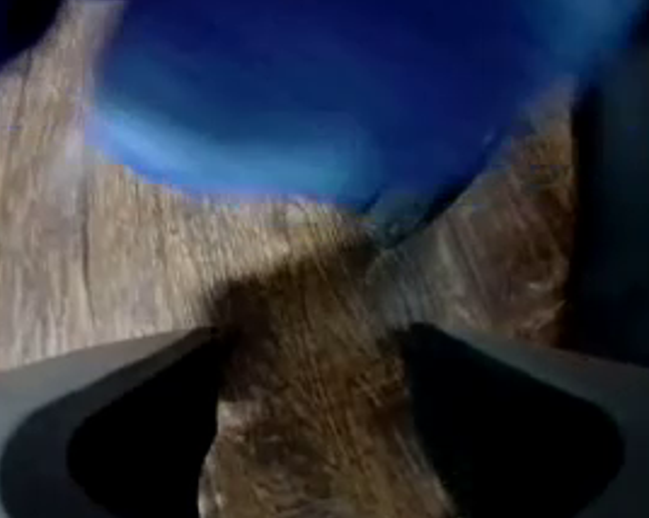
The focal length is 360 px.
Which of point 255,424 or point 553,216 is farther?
point 553,216

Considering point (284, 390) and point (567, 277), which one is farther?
point (567, 277)

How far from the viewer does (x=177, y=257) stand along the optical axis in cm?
11.8

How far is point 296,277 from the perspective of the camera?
0.402 ft

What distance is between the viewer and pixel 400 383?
11.9 centimetres

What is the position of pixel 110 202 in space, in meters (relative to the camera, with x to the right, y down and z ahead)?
(-0.077, -0.017, 0.119)

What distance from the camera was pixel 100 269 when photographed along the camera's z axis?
11.3cm

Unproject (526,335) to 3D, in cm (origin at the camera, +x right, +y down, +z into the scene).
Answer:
(7.3, 3.0, 12.8)

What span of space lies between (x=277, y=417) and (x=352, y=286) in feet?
0.15

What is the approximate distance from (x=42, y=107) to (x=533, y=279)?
213 mm

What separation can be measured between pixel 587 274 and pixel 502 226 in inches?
1.63

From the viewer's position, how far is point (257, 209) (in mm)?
126

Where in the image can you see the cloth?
(320, 27)

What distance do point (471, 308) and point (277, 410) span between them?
72 mm

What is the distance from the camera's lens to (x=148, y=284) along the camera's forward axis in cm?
11.5

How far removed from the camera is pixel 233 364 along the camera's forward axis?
114 millimetres

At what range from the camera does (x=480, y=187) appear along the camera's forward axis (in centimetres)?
14.0
